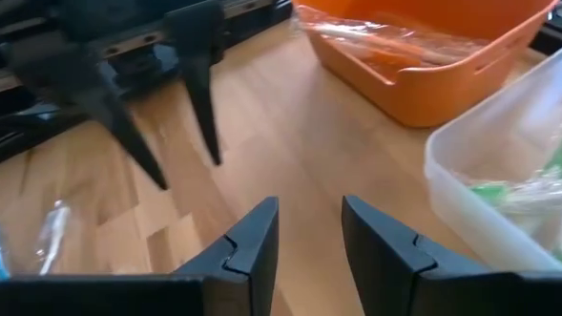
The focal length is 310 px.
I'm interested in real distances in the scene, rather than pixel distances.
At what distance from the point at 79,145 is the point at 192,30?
0.30 metres

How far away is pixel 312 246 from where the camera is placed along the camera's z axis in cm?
23.2

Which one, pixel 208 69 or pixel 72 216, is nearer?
pixel 208 69

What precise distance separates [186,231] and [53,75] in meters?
0.17

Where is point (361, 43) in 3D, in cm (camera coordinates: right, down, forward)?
(7.7, -11.0, 29.3)

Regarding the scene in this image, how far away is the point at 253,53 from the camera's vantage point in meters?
0.40

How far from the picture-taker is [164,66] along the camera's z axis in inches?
15.80

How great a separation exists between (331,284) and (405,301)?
0.530 feet

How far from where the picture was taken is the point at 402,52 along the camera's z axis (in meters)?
0.29

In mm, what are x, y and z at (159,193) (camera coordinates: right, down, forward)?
(-117, 34, 301)

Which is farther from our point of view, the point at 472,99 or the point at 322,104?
the point at 322,104

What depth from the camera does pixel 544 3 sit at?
22.5 centimetres

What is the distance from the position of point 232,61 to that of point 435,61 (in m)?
0.24

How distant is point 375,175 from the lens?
0.837 ft

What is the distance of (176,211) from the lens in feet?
0.93

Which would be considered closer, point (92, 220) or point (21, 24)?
point (21, 24)

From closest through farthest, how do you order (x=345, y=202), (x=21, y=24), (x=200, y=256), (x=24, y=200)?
(x=200, y=256) → (x=345, y=202) → (x=21, y=24) → (x=24, y=200)

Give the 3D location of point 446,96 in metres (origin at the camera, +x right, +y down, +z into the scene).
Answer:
(0.124, -0.046, 0.229)

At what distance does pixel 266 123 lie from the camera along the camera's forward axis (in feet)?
1.06

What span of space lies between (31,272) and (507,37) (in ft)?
1.39

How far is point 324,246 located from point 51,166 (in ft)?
1.11

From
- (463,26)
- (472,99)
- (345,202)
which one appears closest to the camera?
(345,202)

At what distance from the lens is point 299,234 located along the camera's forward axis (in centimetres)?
24.1
